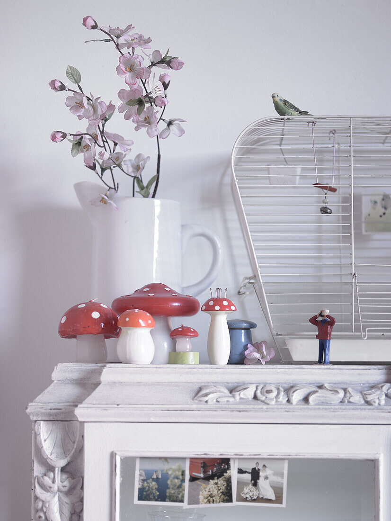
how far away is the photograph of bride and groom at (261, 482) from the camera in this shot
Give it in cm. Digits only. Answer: 104.0
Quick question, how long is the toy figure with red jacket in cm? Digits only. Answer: 8.4
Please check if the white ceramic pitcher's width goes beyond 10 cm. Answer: Yes.
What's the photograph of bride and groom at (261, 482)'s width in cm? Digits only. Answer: 6.8
